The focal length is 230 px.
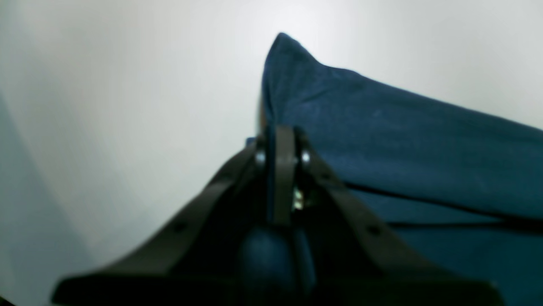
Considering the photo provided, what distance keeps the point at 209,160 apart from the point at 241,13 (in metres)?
0.088

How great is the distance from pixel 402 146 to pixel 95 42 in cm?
19.3

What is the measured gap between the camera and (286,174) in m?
0.101

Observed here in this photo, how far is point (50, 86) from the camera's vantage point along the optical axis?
0.139 meters

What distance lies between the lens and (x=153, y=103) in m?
0.138

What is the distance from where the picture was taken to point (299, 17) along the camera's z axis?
0.133 m

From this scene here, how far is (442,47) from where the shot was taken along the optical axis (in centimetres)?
13.3

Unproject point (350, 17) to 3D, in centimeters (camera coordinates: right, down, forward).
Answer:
(4.3, -8.0, 13.3)

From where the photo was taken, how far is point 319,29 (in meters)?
0.134

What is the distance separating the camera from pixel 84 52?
0.450 feet

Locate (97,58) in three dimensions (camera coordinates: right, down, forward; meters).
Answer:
(-0.107, -0.059, 0.137)

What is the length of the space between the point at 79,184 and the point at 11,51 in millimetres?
92

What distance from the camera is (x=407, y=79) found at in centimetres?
13.4

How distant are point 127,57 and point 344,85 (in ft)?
0.424

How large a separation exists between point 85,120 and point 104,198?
0.050 meters

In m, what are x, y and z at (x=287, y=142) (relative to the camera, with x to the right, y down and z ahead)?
(0.005, -0.006, 0.106)

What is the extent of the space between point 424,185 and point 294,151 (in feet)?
0.281

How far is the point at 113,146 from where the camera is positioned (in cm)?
14.1
